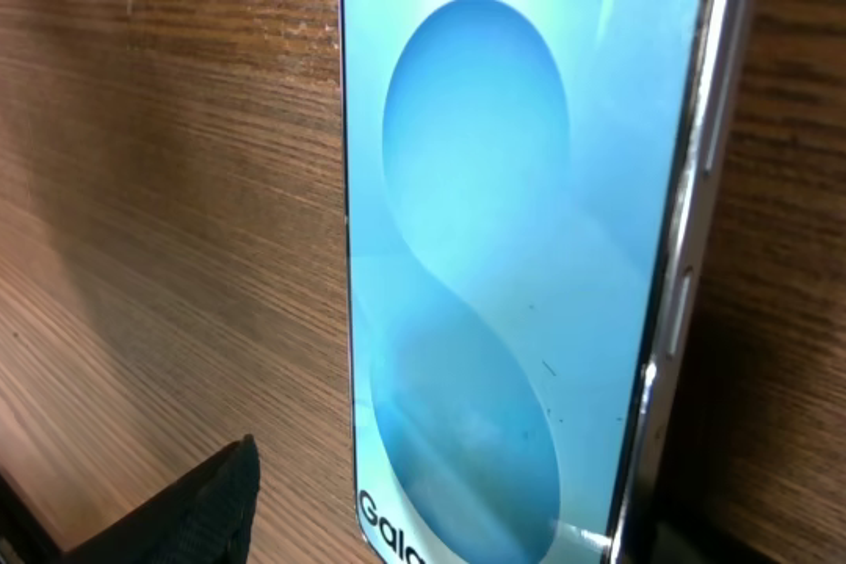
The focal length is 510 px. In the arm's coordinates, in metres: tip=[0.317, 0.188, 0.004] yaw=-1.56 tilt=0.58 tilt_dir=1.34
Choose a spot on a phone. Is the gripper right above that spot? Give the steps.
Phone: pixel (538, 108)
Going straight down, the gripper lands at: (433, 456)
Error right in the image ~ 0.018 m
Error up in the image ~ 0.064 m
Image right, in the arm's axes = (cos(yaw), sin(yaw)) = (cos(-1.56), sin(-1.56)) = (0.011, -1.000)
Image up, in the arm's axes = (-sin(yaw), cos(yaw)) = (1.000, 0.011)
Move = error right * image right + error up * image up = 0.018 * (0.011, -1.000) + 0.064 * (1.000, 0.011) = (0.064, -0.017) m
New position = tip + move = (0.317, 0.188) + (0.064, -0.017) = (0.381, 0.171) m
Length of the move = sqrt(0.064**2 + (-0.017)**2) = 0.066 m
Lined up (within 0.02 m)? 0.066 >= 0.02, so no
